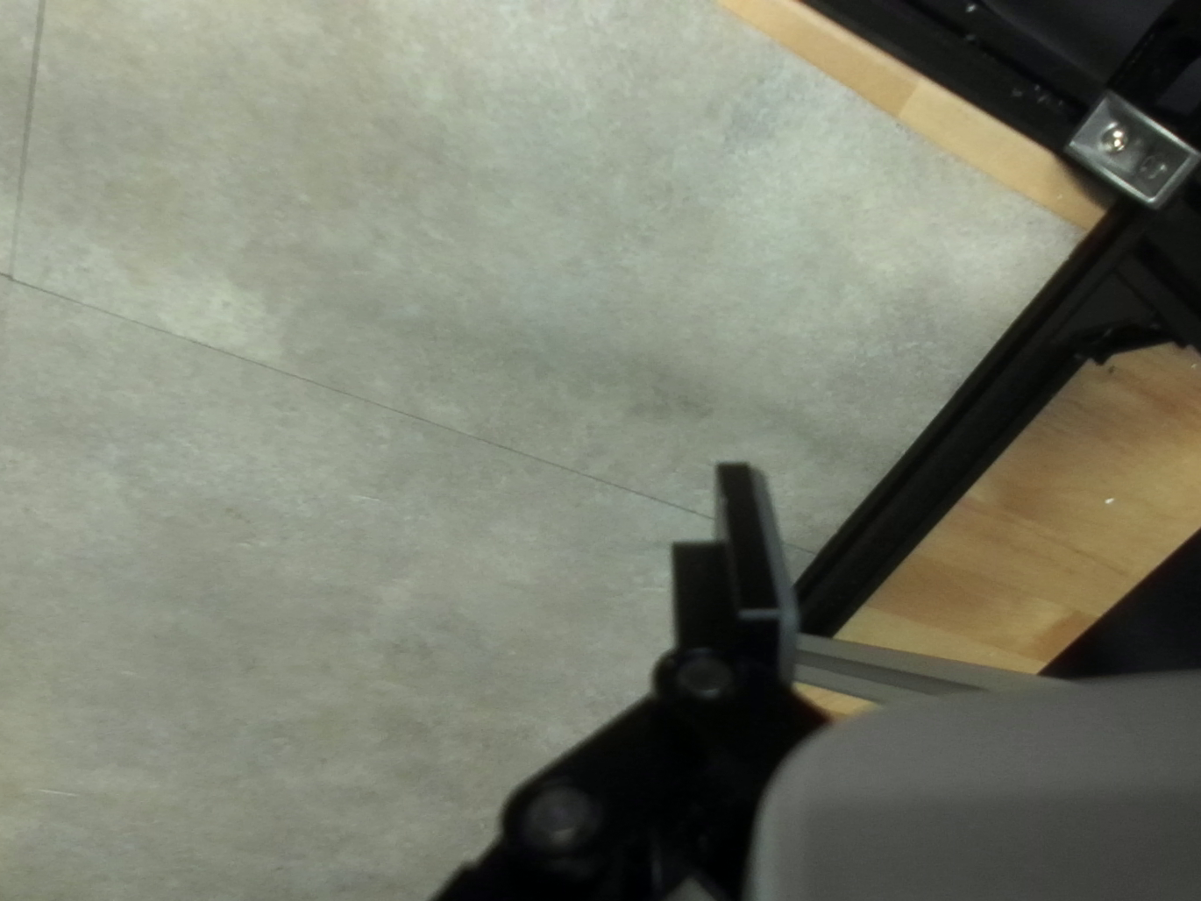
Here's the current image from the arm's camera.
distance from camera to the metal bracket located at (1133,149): 0.29 metres
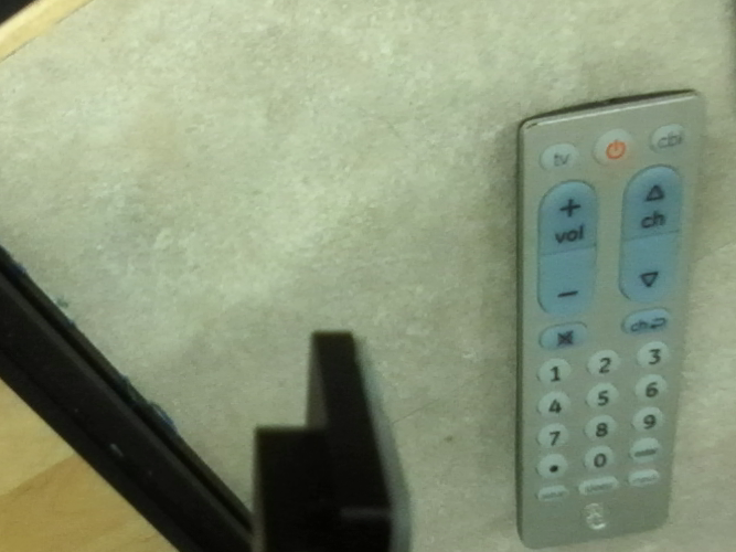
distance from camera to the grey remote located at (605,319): 0.33 metres
